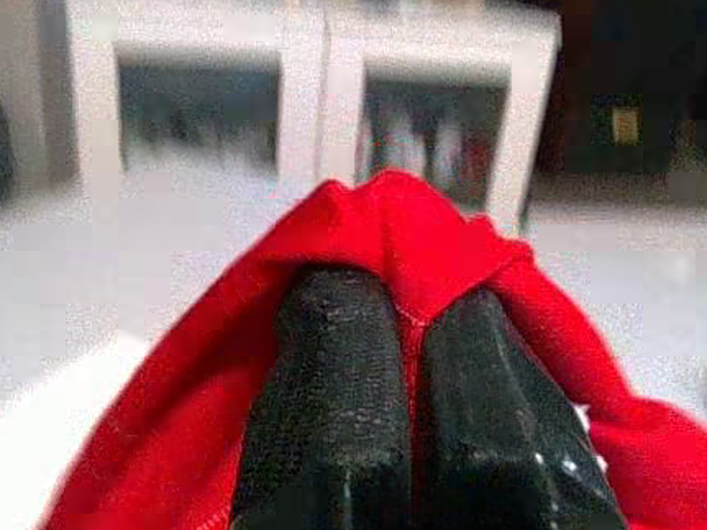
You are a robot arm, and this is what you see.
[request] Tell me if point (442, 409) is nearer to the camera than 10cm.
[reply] yes
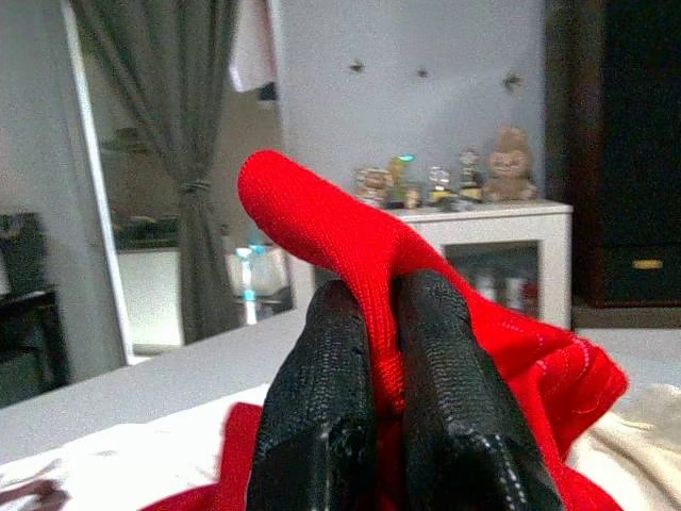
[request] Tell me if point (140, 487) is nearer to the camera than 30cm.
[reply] no
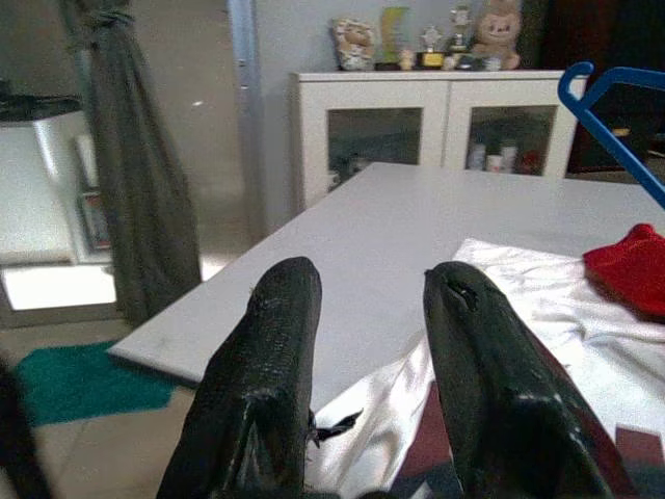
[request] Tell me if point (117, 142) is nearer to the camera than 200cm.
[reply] yes
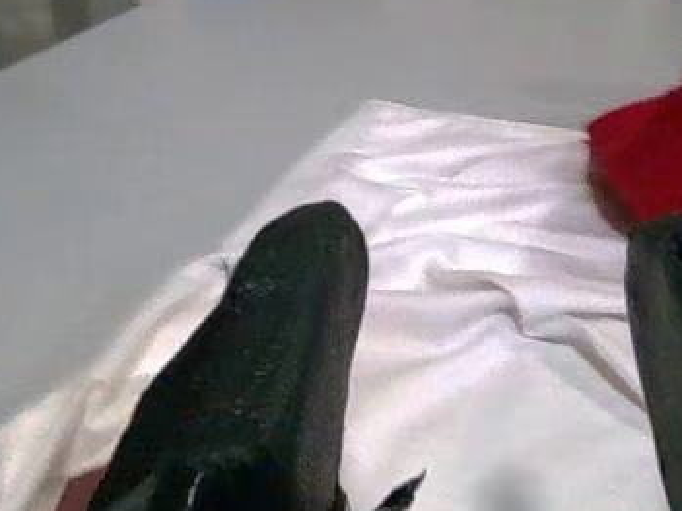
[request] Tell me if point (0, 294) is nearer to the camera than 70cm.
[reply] yes
